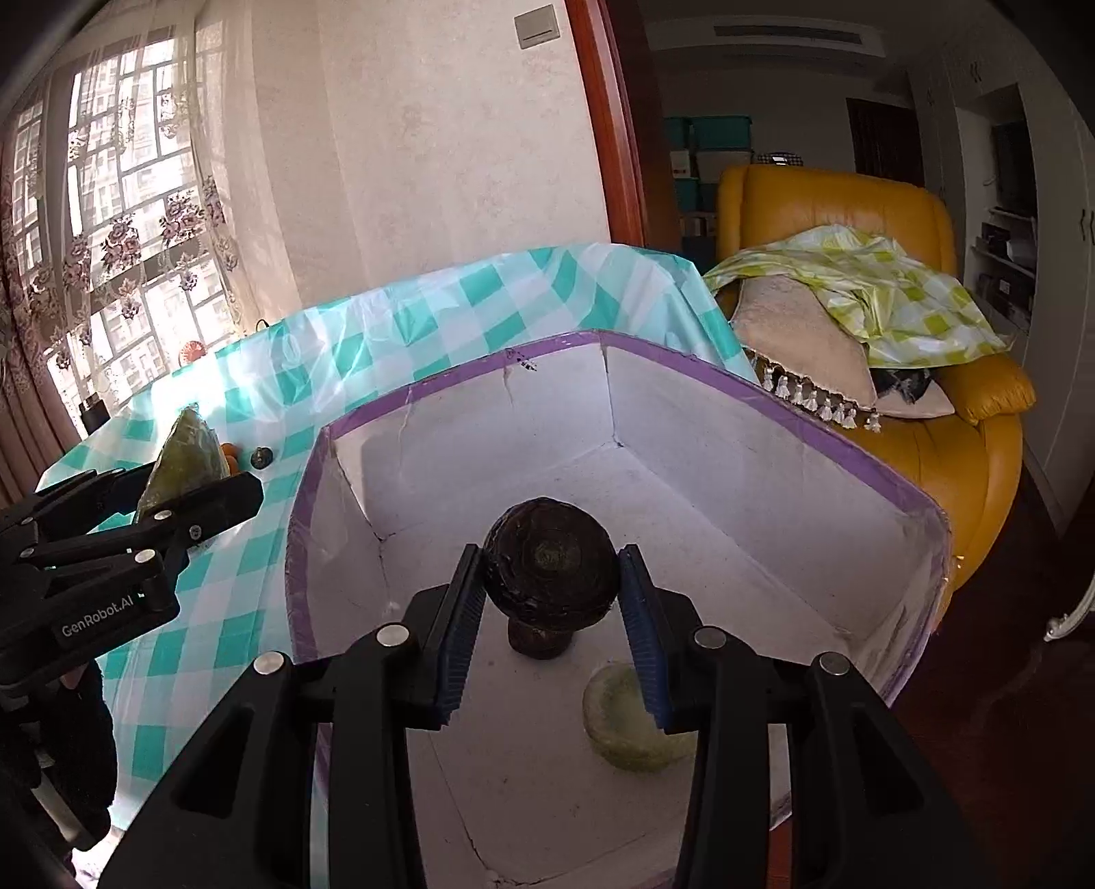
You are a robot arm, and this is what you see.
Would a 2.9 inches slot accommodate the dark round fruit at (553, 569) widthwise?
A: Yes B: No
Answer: A
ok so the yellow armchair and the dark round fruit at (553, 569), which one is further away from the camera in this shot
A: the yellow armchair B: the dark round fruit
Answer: A
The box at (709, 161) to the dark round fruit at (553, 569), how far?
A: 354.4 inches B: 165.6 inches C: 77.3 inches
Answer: B
